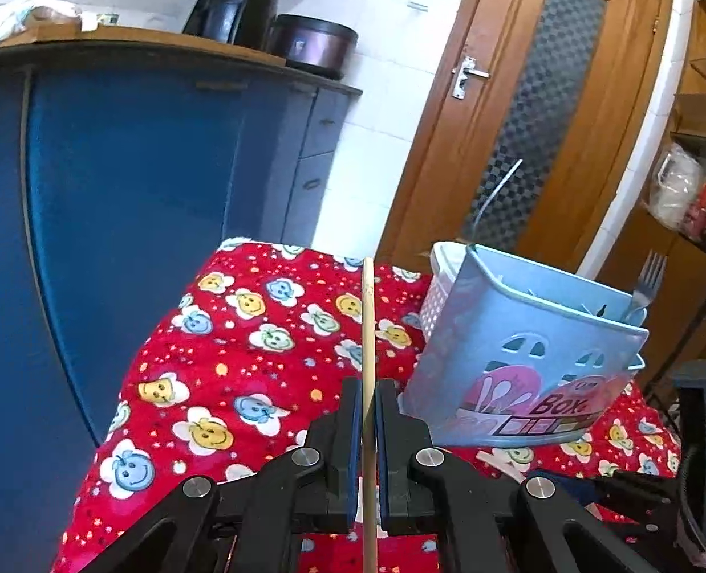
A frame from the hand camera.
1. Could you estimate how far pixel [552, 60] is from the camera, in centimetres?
Roughly 99.5 centimetres
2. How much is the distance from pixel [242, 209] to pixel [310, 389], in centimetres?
Roughly 66.4 centimetres
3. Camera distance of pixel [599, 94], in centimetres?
Roughly 99.3 centimetres
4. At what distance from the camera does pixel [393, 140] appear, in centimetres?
Roughly 132.5 centimetres
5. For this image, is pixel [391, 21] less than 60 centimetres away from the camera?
Nope
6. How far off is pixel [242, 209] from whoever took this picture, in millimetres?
Roughly 820 millimetres
